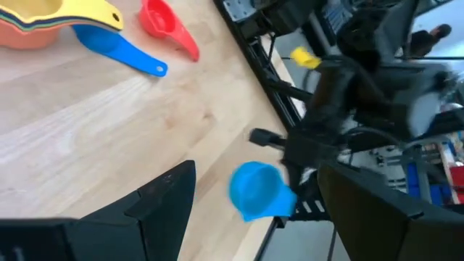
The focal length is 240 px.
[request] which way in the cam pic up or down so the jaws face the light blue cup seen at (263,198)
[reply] down
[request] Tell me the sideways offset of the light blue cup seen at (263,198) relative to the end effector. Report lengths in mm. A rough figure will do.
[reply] right by 24 millimetres
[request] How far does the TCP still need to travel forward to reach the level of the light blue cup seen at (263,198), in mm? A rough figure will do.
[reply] about 138 millimetres
